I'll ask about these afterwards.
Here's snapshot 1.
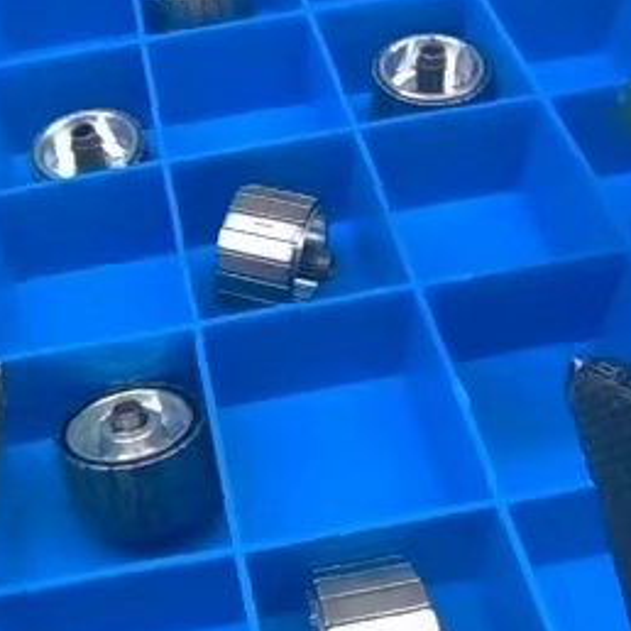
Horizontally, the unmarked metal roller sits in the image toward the left.
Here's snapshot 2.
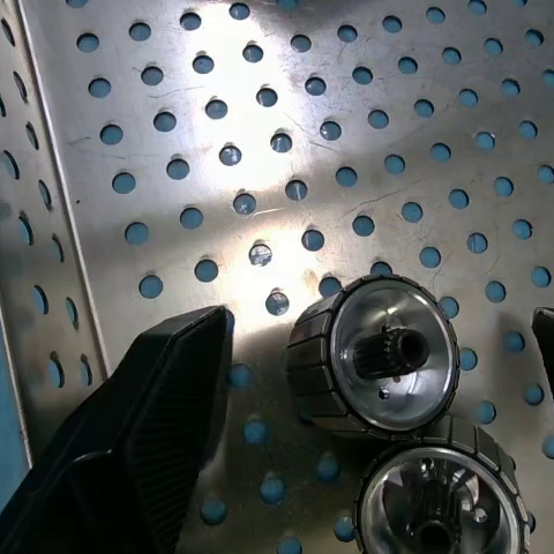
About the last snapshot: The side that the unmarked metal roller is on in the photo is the right.
